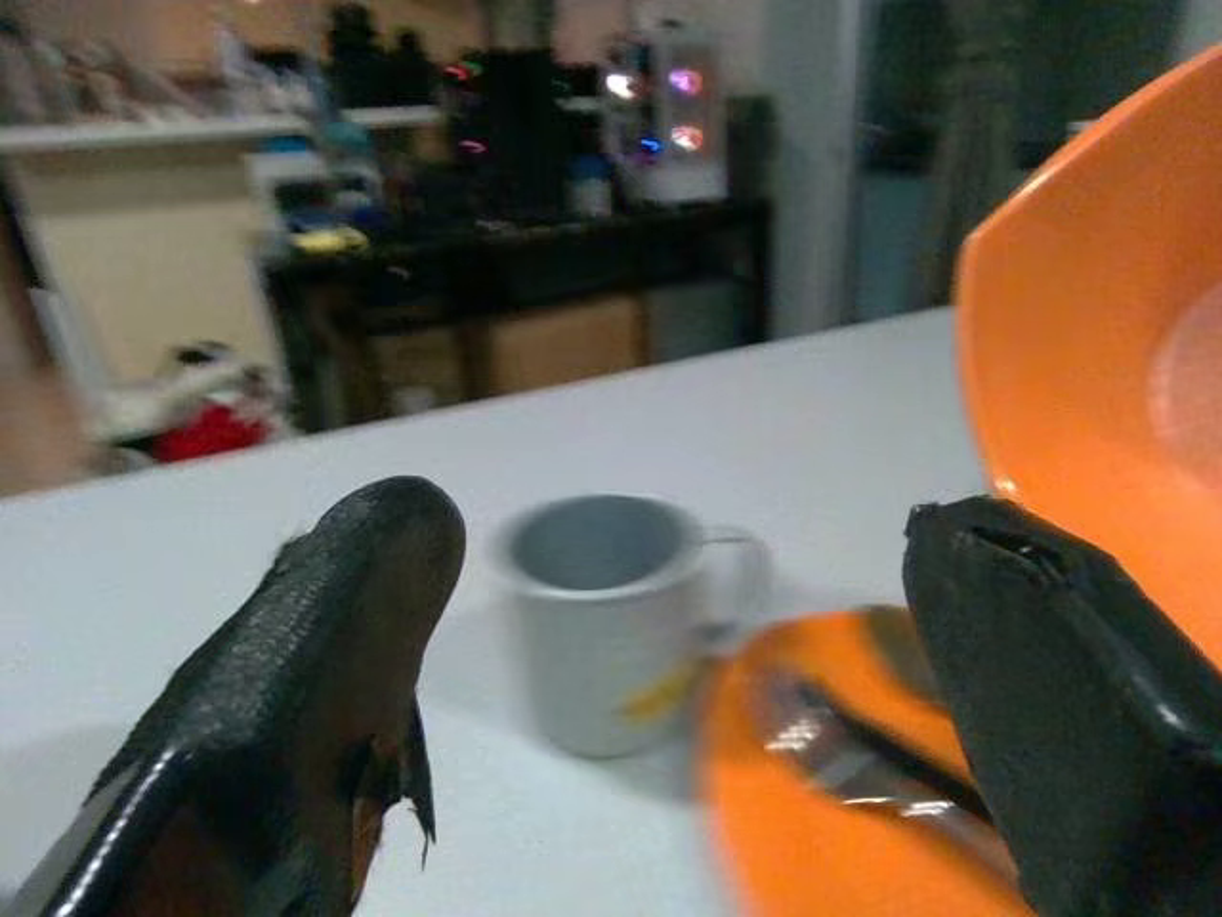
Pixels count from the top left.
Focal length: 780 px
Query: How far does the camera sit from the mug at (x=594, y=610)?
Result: approximately 282 millimetres
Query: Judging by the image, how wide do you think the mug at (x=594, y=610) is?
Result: approximately 101 millimetres
